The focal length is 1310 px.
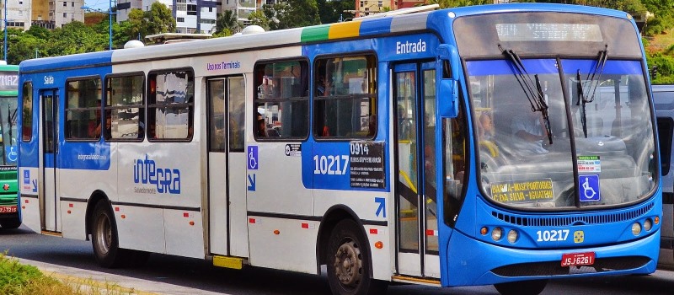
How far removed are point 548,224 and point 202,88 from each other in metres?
5.39

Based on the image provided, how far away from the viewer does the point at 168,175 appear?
15555 mm

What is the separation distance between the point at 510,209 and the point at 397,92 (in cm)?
165

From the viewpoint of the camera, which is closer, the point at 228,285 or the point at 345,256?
the point at 345,256

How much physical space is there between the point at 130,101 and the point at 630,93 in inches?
285

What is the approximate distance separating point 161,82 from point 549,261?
6599mm

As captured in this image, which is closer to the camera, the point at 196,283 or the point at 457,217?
the point at 457,217

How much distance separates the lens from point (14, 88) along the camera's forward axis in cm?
2302

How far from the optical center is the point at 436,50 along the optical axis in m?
10.9

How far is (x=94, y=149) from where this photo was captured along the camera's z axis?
17.3m

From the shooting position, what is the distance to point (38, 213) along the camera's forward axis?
1872cm

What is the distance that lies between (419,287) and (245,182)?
7.49 feet

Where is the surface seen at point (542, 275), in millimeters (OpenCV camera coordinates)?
(1709, 1063, 10883)

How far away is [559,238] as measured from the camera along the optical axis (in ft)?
35.8

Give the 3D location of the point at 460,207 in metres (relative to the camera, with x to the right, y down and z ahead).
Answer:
(1.02, 0.50, 10.80)

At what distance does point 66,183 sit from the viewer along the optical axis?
18.0m

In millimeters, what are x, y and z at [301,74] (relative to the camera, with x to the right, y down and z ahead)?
(-359, -732, 13117)

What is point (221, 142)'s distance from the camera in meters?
14.5

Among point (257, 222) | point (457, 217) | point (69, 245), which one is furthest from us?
point (69, 245)

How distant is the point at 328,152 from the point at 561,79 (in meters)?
2.57

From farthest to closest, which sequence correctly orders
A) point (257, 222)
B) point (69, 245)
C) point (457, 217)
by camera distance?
point (69, 245), point (257, 222), point (457, 217)

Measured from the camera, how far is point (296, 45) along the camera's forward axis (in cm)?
1324

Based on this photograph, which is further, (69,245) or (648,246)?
(69,245)
